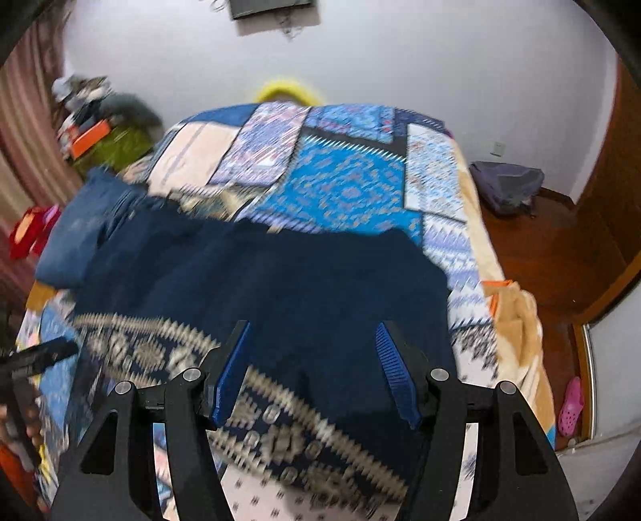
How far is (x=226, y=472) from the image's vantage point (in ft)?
0.468

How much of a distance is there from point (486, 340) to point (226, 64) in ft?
4.876

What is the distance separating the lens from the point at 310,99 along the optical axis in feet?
3.503

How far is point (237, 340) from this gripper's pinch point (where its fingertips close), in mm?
46

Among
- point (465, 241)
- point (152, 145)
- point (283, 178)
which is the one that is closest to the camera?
point (465, 241)

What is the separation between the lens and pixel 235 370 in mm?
85

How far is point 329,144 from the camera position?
45.8 centimetres

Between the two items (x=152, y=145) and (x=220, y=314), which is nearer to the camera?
(x=220, y=314)

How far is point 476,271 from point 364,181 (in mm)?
249

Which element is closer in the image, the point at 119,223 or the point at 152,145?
the point at 119,223

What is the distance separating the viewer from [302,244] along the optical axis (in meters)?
0.267

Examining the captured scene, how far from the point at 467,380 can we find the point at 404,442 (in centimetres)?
8.0

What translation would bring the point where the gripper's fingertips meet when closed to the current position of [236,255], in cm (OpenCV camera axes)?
(-8.3, -5.0, 13.0)

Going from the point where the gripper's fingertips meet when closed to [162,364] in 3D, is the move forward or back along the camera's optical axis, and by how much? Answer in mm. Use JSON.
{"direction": "forward", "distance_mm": 64}

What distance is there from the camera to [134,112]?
96.5 centimetres

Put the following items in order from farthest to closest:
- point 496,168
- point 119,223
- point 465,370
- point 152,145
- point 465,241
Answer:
point 152,145 → point 496,168 → point 465,241 → point 119,223 → point 465,370

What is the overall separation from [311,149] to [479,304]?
0.406 m

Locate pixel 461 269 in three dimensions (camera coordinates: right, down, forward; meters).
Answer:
(0.211, 0.002, 0.303)

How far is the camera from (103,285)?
0.781ft

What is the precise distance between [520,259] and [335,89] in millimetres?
1245

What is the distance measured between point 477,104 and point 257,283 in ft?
4.665

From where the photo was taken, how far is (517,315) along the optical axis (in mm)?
217

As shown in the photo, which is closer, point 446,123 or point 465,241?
point 465,241

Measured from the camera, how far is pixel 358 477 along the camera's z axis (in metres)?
0.134

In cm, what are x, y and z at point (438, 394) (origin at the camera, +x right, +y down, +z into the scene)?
(4.1, 4.1, 6.5)

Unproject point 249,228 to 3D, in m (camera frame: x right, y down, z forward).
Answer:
(-0.074, -0.047, 0.283)

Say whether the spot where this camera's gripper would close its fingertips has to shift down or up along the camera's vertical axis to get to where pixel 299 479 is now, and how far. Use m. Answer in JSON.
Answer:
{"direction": "down", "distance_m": 0.129}
